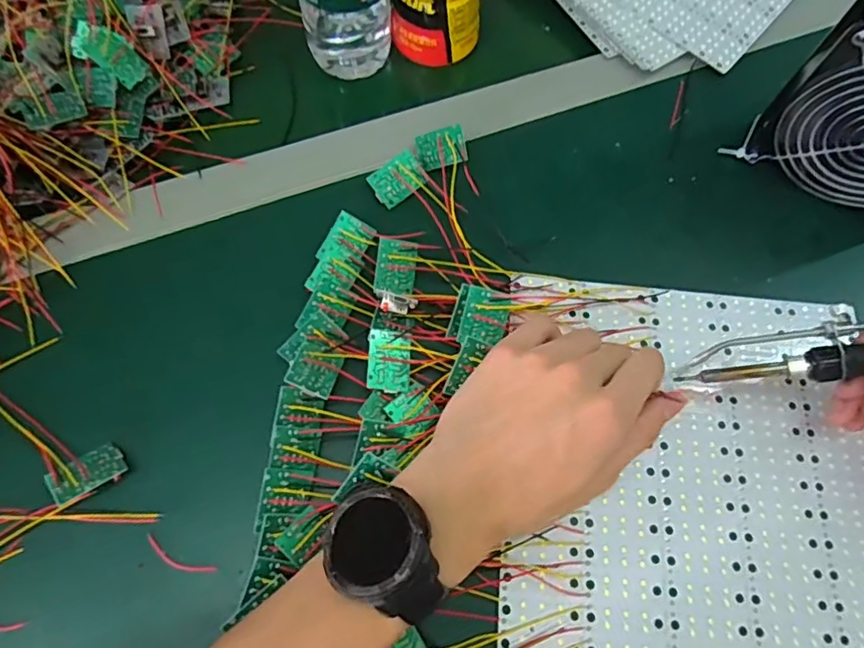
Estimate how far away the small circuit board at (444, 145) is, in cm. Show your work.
Opposite edges: (416, 155), (466, 142)
Real size: about 3.6 cm
Size in pixels = sqrt((466 - 416)^2 + (155 - 142)^2) = 52 px
Focal length: about 560 px
Distance from the camera = focal length * real size / size in pixels = 560 * 3.6 / 52 = 38.8 cm
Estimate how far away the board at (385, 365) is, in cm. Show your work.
Opposite edges: (388, 330), (388, 393)
Real size: about 3.7 cm
Size in pixels = 393 - 330 = 63 px
Distance from the camera = focal length * real size / size in pixels = 560 * 3.7 / 63 = 32.9 cm
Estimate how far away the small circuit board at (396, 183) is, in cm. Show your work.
Opposite edges: (375, 196), (420, 163)
Real size: about 3.8 cm
Size in pixels = sqrt((420 - 375)^2 + (196 - 163)^2) = 56 px
Distance from the camera = focal length * real size / size in pixels = 560 * 3.8 / 56 = 38.0 cm
